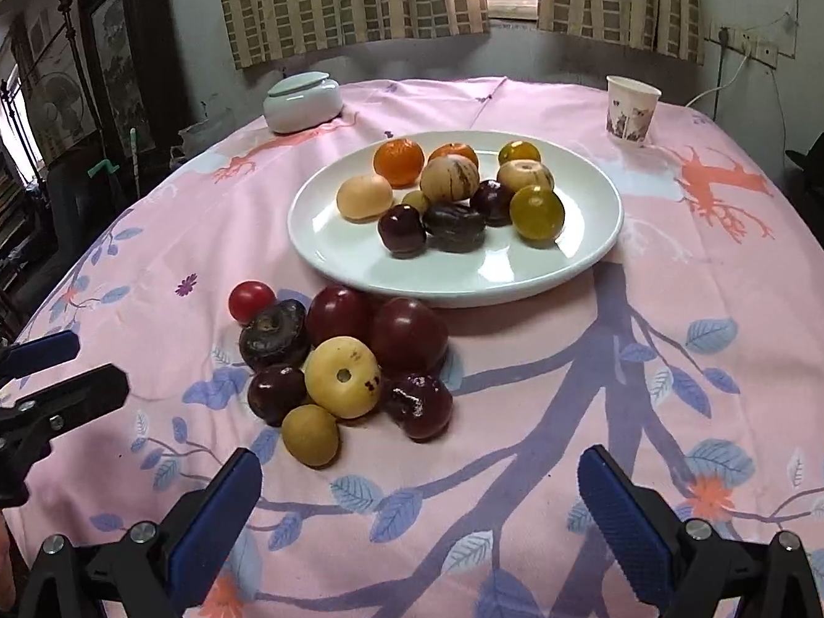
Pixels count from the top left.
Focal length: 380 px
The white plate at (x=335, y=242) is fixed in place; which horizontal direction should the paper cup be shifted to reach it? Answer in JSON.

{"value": "left"}

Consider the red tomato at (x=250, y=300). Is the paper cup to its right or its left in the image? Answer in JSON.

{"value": "right"}

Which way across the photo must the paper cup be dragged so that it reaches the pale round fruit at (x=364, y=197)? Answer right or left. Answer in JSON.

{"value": "left"}

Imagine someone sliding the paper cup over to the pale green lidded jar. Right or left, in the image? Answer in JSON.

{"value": "left"}

